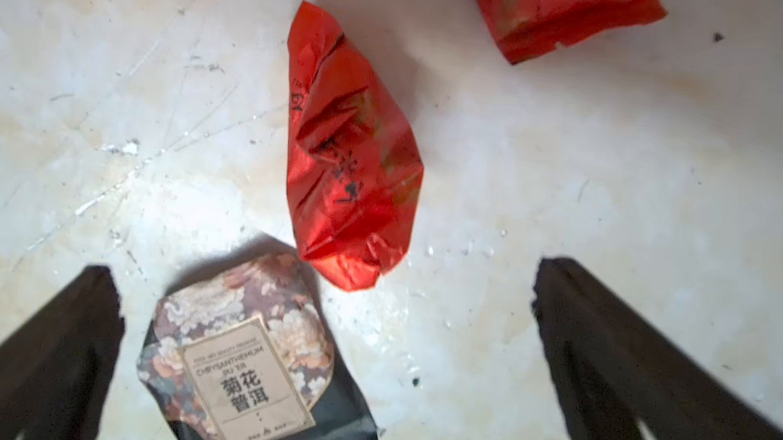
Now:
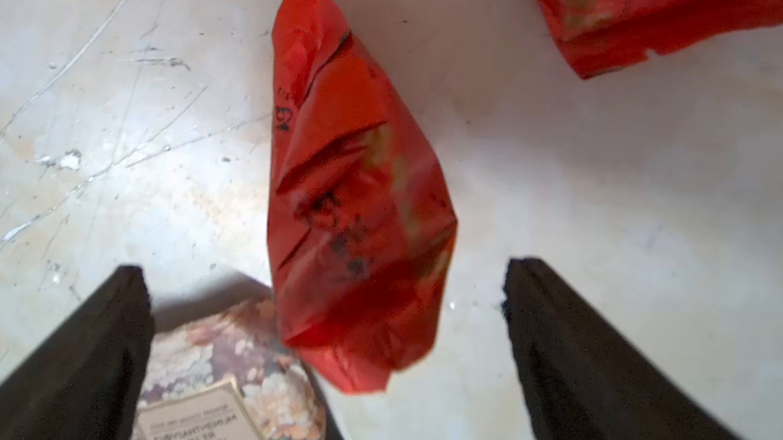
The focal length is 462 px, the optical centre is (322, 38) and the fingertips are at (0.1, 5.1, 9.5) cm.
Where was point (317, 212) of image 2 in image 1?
[323, 149]
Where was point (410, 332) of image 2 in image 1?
[391, 240]
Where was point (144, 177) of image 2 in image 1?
[189, 159]
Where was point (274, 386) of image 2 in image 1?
[292, 321]
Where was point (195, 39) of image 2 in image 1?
[228, 49]
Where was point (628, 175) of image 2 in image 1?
[558, 142]
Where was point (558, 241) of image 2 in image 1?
[509, 197]
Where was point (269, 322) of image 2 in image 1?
[288, 268]
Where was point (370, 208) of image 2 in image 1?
[360, 149]
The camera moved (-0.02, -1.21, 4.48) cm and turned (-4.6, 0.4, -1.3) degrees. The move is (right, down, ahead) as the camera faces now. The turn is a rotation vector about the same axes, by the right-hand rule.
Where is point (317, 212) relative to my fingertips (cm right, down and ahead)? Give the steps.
Match in image 1: (323, 149)
Lens distortion: small
Corrected for the turn = (323, 149) rotated by (4.6, -0.4, 1.3) degrees = (318, 110)
Shift in y = 110 - 212 = -102 px
Pixels from centre = 110 - 38 = 72 px
Depth = (focal length * move down - pixels from centre * move ahead) / shift = (462 * (-1.21) - 72 * 4.48) / (-102) = (-559.02 - 322.56) / (-102) = -881.58 / (-102) = 8.6 cm
Right of the camera ~ -0.1 cm
Down from the camera ~ 3.0 cm
Offset = (right, down, depth) - fingertips = (-0.1, 3.0, 8.6) - (0.1, 5.1, 9.5) = (-0.2, -2.1, -0.9) cm
Would closing now pinch that exact spot? no
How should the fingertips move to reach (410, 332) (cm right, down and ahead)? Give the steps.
Match in image 1: (391, 240)
Lens distortion: small
Corrected for the turn = (391, 240) rotated by (4.6, -0.4, 1.3) degrees = (382, 198)
Shift in y = 198 - 332 = -134 px
Pixels from centre = 198 - 38 = 160 px
Depth = (focal length * move down - pixels from centre * move ahead) / shift = (462 * (-1.21) - 160 * 4.48) / (-134) = (-559.02 - 716.8) / (-134) = -1275.82 / (-134) = 9.5 cm
Right of the camera ~ 1.8 cm
Down from the camera ~ 5.7 cm
Offset = (right, down, depth) - fingertips = (1.8, 5.7, 9.5) - (0.1, 5.1, 9.5) = (1.7, 0.6, 0.0) cm
Would closing now pinch that exact spot? yes
